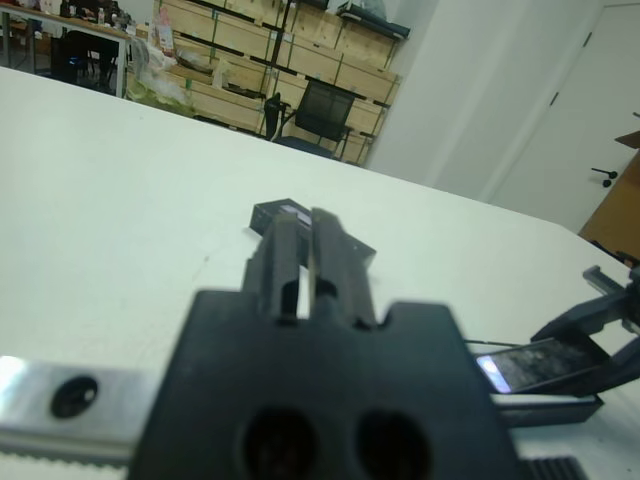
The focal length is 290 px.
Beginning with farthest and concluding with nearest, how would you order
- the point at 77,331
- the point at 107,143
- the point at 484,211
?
1. the point at 484,211
2. the point at 107,143
3. the point at 77,331

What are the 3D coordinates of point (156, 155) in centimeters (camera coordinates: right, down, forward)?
(-18.9, -11.1, 38.2)

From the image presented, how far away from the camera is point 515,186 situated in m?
2.627

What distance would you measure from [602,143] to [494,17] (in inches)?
49.59

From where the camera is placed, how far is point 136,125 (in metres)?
0.466

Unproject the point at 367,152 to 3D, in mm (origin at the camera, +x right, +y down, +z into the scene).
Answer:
(653, -891, 2958)

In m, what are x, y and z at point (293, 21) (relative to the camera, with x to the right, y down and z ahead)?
(-0.077, -1.928, 2.580)

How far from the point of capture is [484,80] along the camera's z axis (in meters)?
2.483

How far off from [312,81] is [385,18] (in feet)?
4.195

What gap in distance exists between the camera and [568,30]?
225.0 cm

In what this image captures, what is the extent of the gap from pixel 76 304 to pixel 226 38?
306.2 centimetres

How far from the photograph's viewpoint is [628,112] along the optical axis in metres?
1.853

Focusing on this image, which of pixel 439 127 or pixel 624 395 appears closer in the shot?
pixel 624 395

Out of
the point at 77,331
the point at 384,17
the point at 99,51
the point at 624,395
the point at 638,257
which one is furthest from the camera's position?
the point at 99,51

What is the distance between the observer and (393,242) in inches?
14.53

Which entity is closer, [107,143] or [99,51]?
[107,143]

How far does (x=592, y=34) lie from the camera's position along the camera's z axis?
2.173 metres

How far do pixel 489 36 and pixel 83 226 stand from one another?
3.158 metres

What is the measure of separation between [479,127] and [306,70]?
63.67 inches

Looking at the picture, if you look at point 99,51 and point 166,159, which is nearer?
point 166,159

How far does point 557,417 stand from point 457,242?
291 mm

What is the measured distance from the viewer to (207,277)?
210 mm

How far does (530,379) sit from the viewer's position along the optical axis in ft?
0.601
